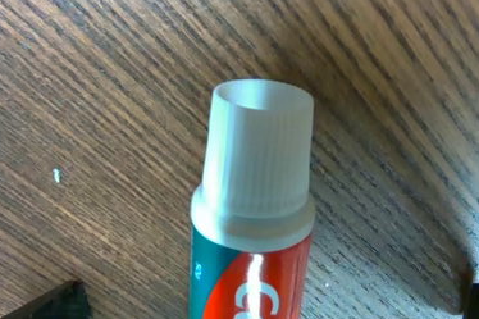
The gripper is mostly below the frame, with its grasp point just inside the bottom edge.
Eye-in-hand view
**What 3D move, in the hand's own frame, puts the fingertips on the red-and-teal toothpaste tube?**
Left: 3 mm, then up: 36 mm, then back: 15 mm

